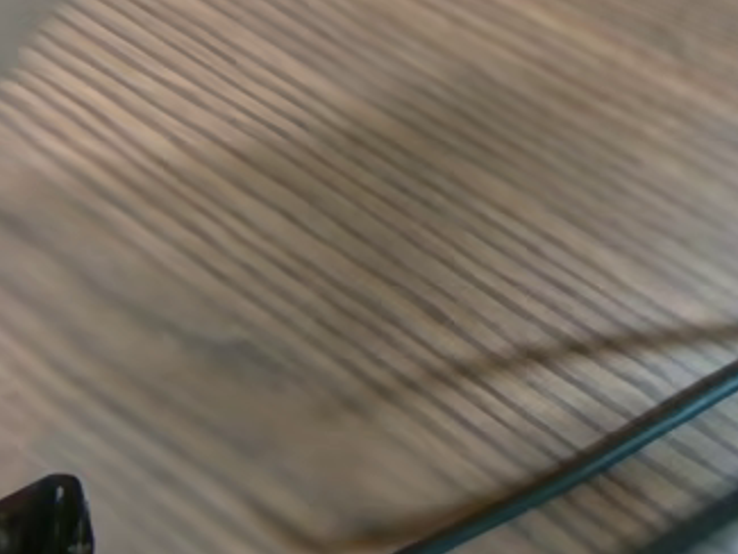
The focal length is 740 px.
How much distance separates the camera from pixel <353, 141>, in inches? Round it. Tell me briefly. -> I'd estimate 7 inches.
How much distance separates the camera from pixel <194, 78>, in inches? Round it. Tell me briefly. -> I'd estimate 7 inches.
How much distance separates the camera from pixel <69, 366>, in inches? Round it. Tell me briefly. -> I'd estimate 7 inches.
How much distance separates the camera from pixel <677, 137>, in inches? Round it. Tell me briefly. -> I'd estimate 6 inches.
